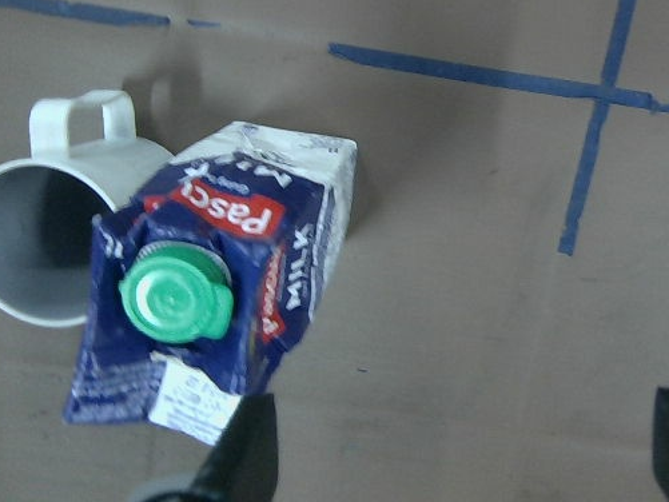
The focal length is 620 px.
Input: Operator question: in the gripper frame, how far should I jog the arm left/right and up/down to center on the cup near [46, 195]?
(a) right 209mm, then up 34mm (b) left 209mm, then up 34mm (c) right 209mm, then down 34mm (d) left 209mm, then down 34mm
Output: (b)
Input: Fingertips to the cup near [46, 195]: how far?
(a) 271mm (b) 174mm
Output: (a)
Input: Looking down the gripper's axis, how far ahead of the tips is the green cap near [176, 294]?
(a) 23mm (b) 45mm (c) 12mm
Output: (b)
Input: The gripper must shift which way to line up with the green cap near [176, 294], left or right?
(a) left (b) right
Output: (a)
